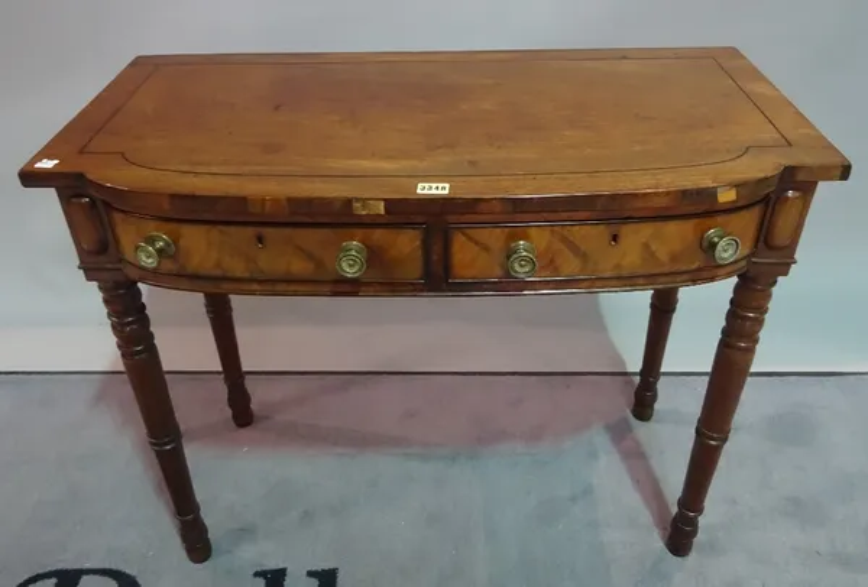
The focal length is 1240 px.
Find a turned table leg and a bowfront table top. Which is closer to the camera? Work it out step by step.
Turned table leg: at (721, 402), depth ≈ 155.7 cm
Bowfront table top: at (437, 198), depth ≈ 132.9 cm
Comparison: 132.9 < 155.7
Closer: bowfront table top
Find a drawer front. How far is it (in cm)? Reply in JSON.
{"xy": [271, 249], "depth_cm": 139.0}
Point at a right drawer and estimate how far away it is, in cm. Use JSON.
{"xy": [602, 247], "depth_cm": 137.9}
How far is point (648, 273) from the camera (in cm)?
140.4
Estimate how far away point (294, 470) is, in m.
1.888
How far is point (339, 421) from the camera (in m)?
1.989
